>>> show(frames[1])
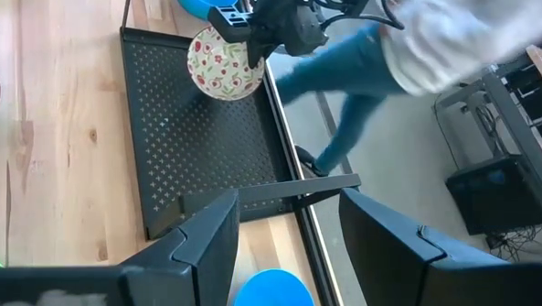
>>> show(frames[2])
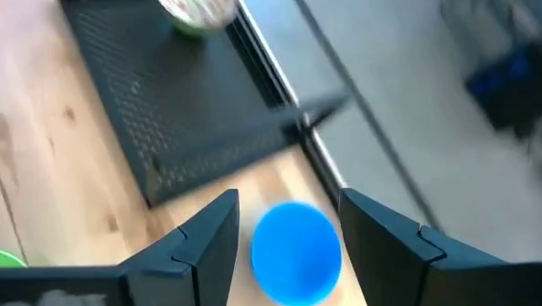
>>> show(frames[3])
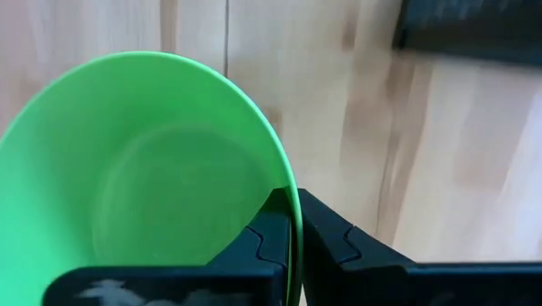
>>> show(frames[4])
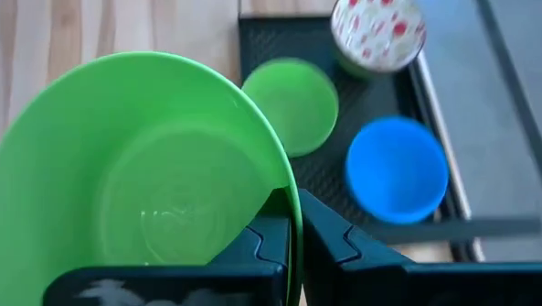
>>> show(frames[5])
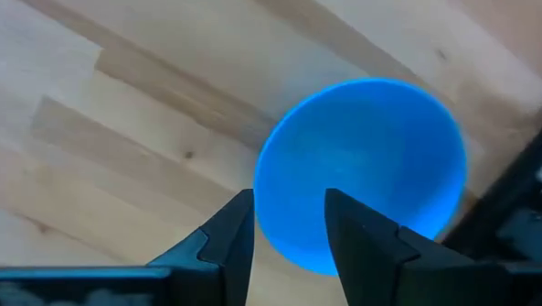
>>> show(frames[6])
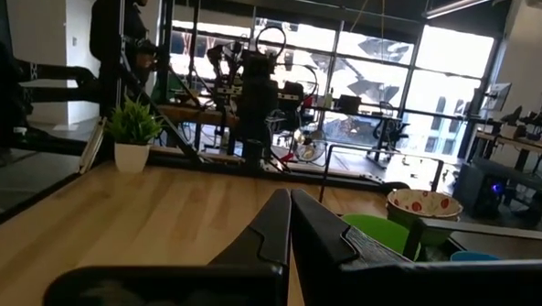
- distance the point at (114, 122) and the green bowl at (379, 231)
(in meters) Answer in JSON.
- {"answer_m": 0.582}
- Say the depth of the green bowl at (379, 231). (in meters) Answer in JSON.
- {"answer_m": 0.478}
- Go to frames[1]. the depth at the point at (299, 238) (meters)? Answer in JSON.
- {"answer_m": 0.471}
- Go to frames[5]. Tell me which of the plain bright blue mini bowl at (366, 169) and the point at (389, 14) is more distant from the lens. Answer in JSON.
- {"answer": "plain bright blue mini bowl at (366, 169)"}
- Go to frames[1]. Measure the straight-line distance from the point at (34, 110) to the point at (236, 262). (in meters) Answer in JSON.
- {"answer_m": 0.315}
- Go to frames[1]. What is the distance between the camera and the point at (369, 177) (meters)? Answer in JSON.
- {"answer_m": 1.942}
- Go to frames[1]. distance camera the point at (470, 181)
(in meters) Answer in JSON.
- {"answer_m": 2.266}
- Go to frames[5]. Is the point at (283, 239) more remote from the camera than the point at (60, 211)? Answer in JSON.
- {"answer": false}
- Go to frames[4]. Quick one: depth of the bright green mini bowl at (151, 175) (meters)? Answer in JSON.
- {"answer_m": 0.142}
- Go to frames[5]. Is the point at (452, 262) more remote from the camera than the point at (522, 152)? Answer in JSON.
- {"answer": false}
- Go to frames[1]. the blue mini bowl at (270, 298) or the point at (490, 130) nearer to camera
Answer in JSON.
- {"answer": "blue mini bowl at (270, 298)"}
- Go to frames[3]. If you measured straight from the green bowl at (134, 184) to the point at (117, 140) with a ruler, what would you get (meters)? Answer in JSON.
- {"answer_m": 0.022}
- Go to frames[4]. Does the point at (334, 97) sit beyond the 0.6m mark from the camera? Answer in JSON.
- {"answer": false}
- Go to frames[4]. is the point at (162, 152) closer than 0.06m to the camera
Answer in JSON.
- {"answer": false}
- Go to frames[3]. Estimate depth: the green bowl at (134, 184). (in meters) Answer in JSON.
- {"answer_m": 0.141}
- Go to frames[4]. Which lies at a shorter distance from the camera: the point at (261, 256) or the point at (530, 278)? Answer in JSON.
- {"answer": "point at (530, 278)"}
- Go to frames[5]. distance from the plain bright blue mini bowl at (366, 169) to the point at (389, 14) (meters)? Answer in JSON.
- {"answer_m": 0.098}
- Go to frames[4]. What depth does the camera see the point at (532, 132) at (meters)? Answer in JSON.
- {"answer_m": 1.401}
